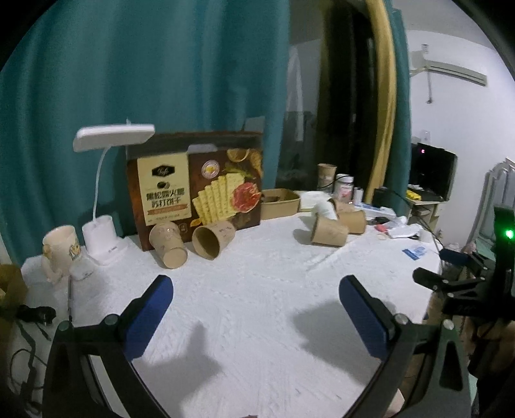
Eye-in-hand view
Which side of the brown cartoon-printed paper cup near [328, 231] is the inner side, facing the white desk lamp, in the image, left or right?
left
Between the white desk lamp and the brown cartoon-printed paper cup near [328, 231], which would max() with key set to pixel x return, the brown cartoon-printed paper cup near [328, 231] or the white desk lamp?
the brown cartoon-printed paper cup
